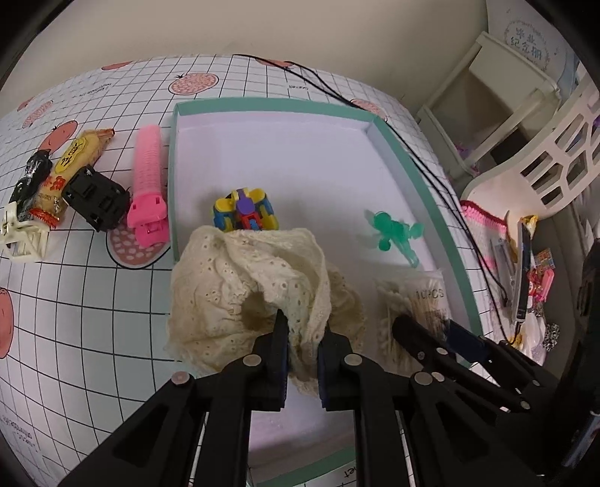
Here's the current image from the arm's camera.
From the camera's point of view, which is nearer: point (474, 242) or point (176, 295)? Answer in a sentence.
The closer one is point (176, 295).
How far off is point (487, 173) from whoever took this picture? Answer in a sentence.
The camera is 0.238 meters from point (487, 173).
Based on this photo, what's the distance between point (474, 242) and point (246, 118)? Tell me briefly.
About 0.317 meters.
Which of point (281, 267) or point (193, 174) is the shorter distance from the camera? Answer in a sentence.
Point (281, 267) sits closer.
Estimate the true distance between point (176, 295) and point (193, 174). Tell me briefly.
~0.113 meters
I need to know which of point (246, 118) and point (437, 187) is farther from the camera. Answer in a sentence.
Point (437, 187) sits farther back.
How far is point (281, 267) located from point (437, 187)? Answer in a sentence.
I get 0.286 meters.
